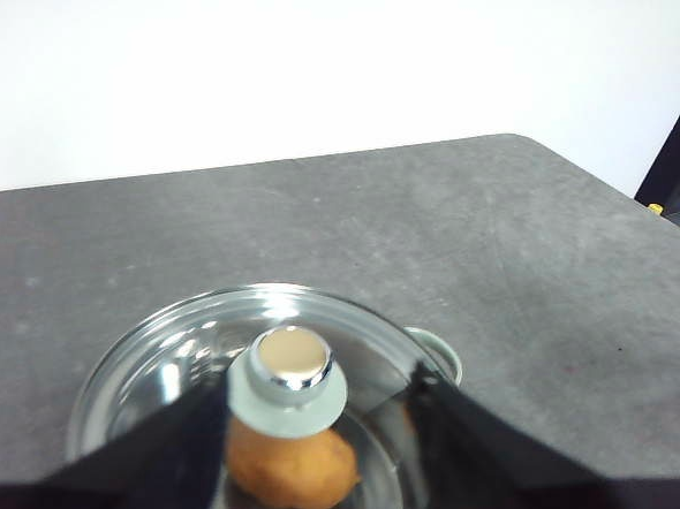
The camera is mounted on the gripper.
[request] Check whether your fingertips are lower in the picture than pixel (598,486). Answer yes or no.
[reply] No.
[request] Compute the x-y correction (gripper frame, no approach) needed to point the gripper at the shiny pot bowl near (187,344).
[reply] To line the gripper up with the shiny pot bowl near (187,344) in its own frame, it should move 9.6 cm to the left and 10.6 cm down.
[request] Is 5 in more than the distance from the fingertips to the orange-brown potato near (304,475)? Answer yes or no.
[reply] No
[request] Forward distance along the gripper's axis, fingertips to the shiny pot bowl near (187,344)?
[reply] 22.2 cm more.
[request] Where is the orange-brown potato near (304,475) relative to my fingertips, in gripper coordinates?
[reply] Using the gripper's own axes, the move from the fingertips to the orange-brown potato near (304,475) is 1.0 cm to the left, 16.5 cm down and 15.6 cm forward.
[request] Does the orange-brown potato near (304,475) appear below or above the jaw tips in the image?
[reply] In the image, the orange-brown potato near (304,475) is below the jaw tips.
